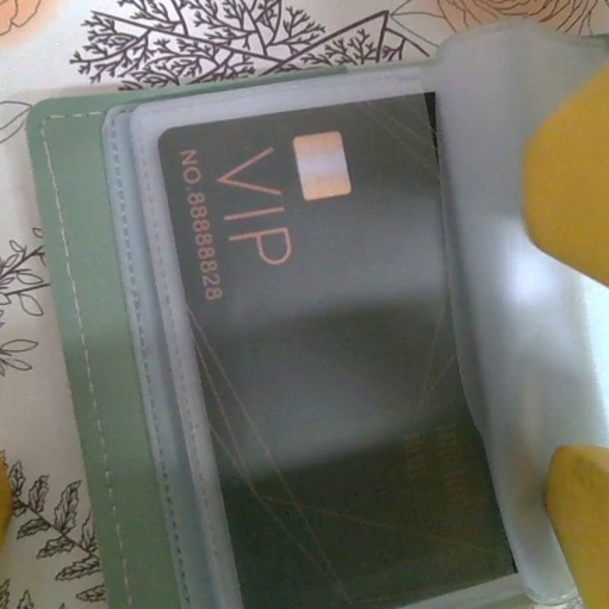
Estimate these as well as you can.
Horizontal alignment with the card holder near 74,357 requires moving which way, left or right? I'd say left.
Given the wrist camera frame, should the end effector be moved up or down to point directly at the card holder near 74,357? Nudge it up.
